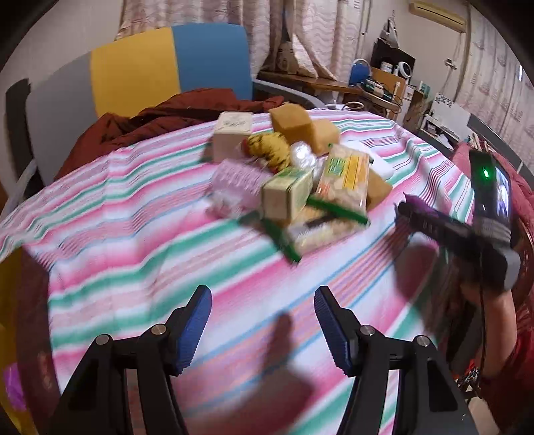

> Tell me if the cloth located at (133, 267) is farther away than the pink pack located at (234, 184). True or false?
false
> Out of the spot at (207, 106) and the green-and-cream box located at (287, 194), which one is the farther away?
the spot at (207, 106)
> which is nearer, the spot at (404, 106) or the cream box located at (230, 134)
the cream box located at (230, 134)
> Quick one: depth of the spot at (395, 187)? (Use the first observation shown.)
27.1 cm
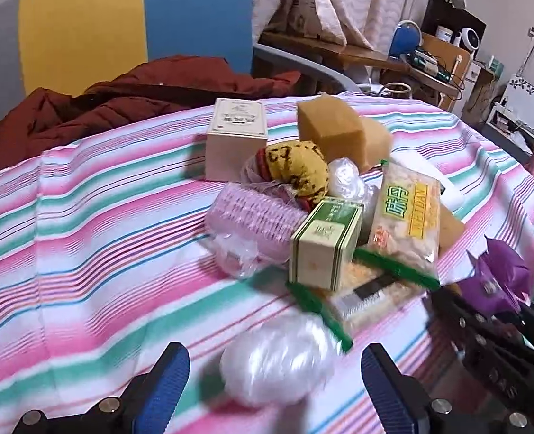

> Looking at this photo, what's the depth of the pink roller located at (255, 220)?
18.9 cm
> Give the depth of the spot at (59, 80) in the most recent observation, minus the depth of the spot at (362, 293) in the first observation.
44.2 cm
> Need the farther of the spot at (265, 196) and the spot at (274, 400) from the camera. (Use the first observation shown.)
the spot at (265, 196)
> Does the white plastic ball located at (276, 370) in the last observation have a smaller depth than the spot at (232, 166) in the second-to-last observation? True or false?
true
